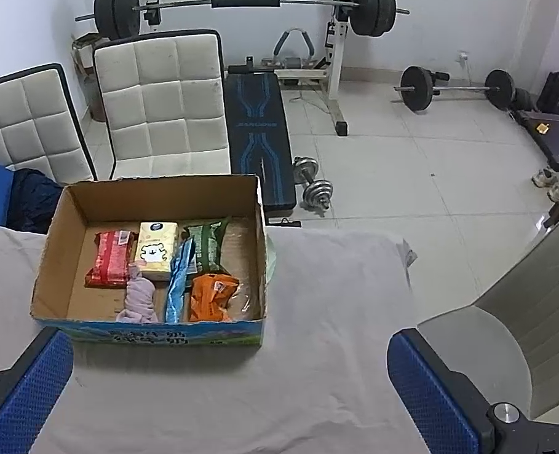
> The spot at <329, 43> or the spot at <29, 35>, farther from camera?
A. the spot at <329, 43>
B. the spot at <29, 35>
A.
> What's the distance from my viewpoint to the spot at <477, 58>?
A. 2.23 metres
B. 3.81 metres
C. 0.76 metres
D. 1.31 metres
A.
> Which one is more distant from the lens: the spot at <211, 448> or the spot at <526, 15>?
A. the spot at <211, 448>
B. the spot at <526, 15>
B.
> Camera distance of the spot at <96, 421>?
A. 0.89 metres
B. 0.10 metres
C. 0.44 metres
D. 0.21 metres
C.
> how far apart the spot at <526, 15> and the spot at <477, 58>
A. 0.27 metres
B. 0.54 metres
B.
